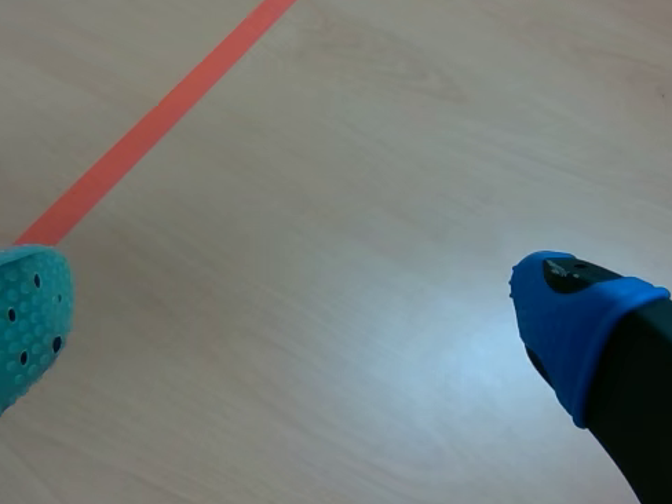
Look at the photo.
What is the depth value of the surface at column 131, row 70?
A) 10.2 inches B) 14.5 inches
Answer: B
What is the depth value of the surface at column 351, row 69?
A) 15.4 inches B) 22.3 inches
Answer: A
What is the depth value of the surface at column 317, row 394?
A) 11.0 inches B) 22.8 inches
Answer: A
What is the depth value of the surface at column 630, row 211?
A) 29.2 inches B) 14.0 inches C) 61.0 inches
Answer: B
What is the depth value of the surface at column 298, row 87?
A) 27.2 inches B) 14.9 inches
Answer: B
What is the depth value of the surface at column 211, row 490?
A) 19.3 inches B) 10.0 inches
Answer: B
